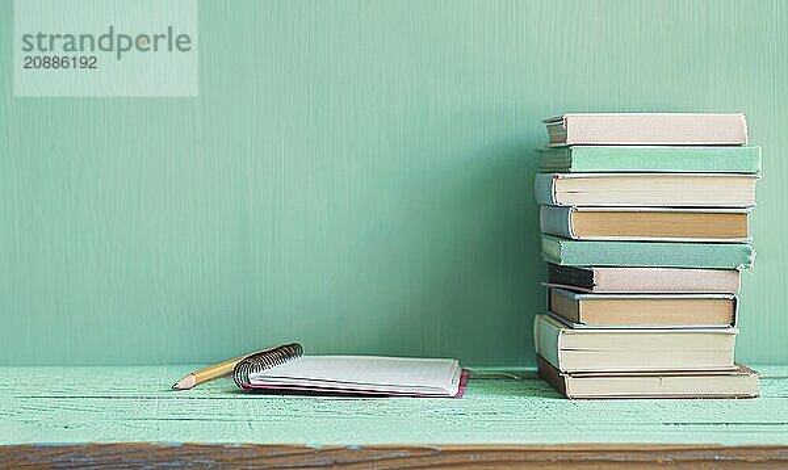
Compared to 8 centimetres, is the stack of books near column 644, row 255 wider? Answer in JSON. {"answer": true}
What length does the open notebook near column 355, row 374 have (cm)? A rough figure will do. Answer in JSON. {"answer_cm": 21}
What is the maximum extent of the beige book near column 652, row 382 (cm)? A rough figure will do. Answer in JSON. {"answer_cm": 19}
